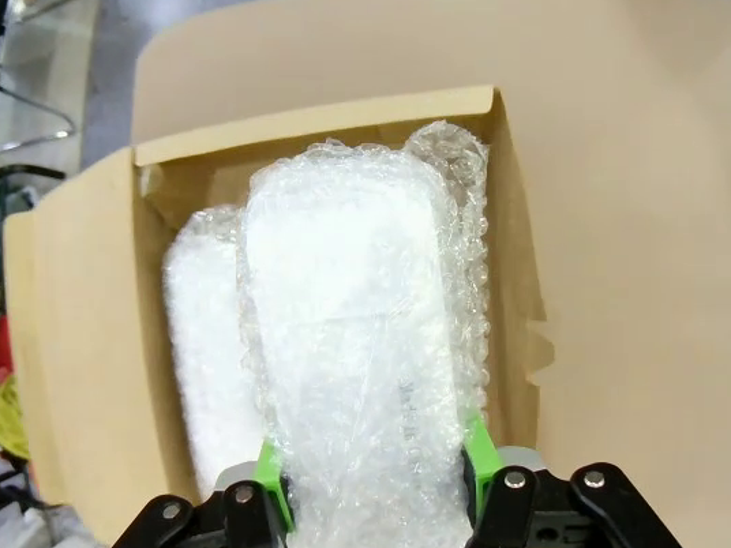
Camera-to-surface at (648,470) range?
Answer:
Approximately 27.7 centimeters
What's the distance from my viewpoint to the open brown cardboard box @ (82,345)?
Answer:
Approximately 26.6 centimeters
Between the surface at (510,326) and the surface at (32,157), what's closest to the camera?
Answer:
The surface at (510,326)
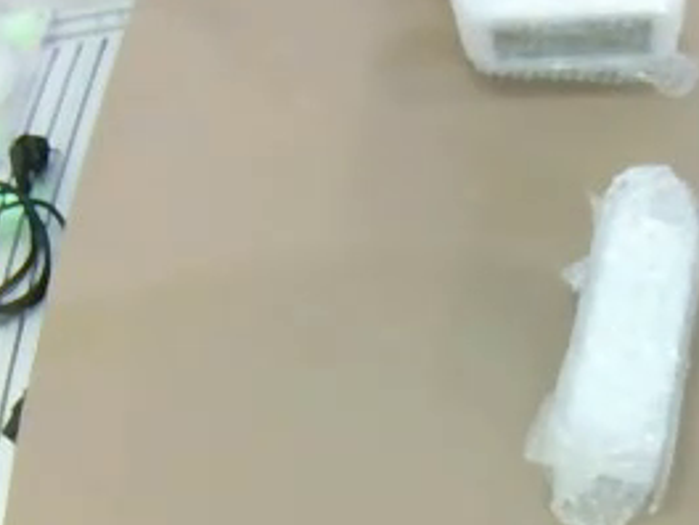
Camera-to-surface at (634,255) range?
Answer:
Approximately 48.2 centimeters
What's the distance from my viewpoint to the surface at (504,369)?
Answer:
Approximately 54.8 centimeters
